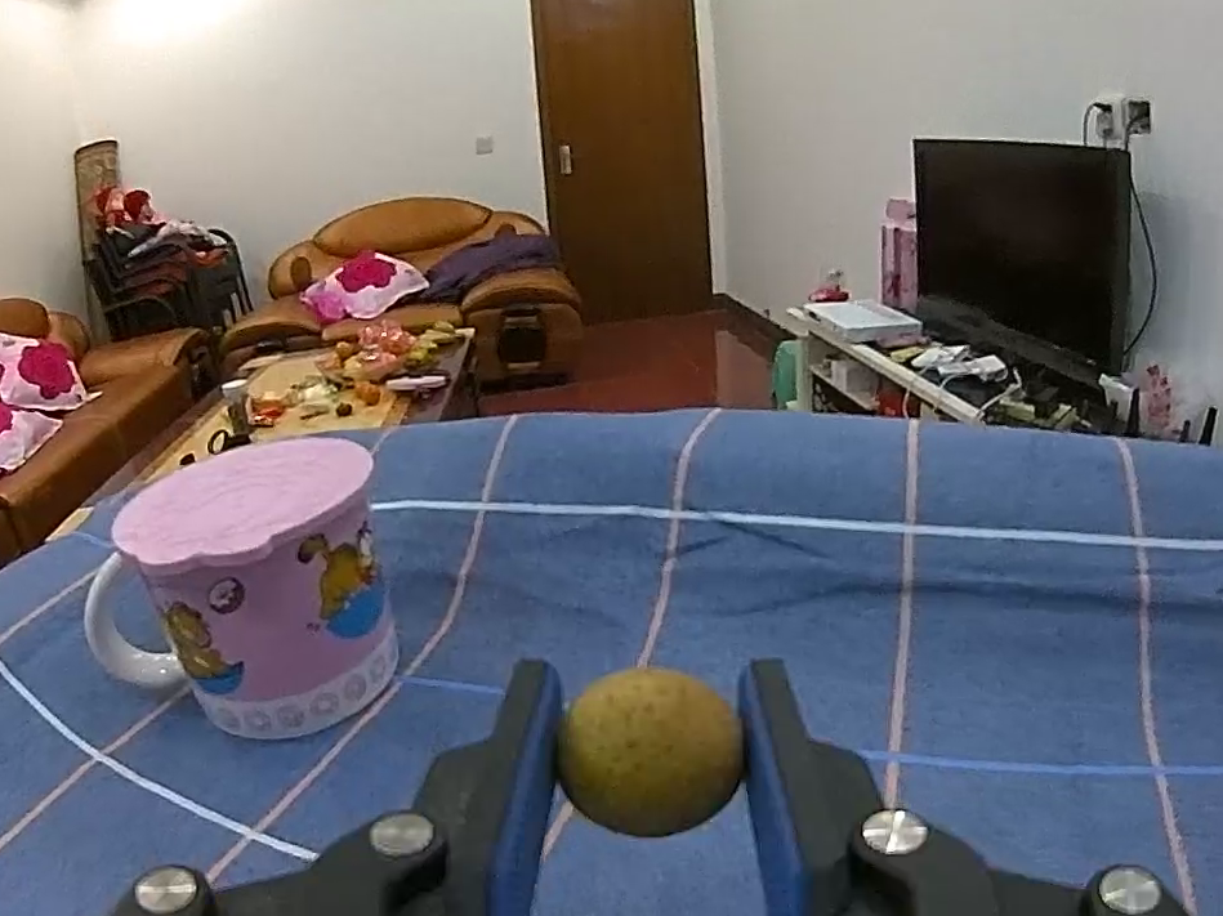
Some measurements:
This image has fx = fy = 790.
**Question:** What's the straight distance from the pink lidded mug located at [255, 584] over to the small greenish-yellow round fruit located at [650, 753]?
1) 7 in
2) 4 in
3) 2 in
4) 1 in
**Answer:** 1

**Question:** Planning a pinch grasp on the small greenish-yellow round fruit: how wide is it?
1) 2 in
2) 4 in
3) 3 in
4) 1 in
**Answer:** 4

